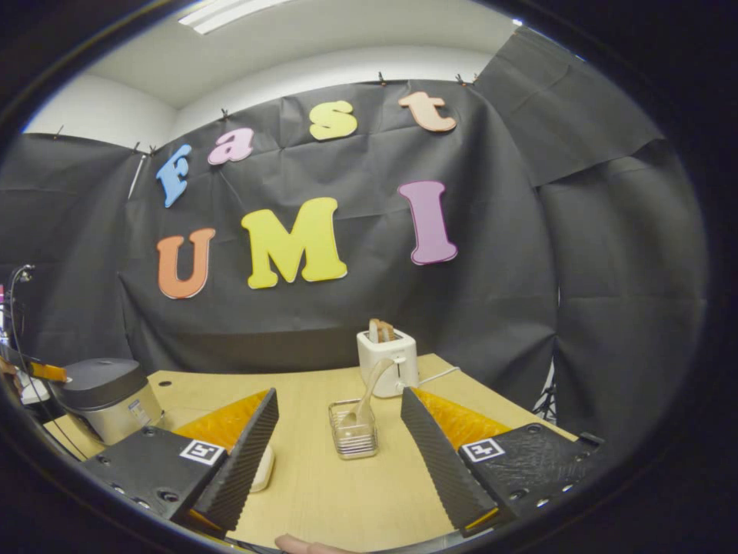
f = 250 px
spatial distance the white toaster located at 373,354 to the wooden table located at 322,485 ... 35.7 centimetres
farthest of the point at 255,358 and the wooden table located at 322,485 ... the point at 255,358
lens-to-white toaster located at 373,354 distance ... 56.9 centimetres
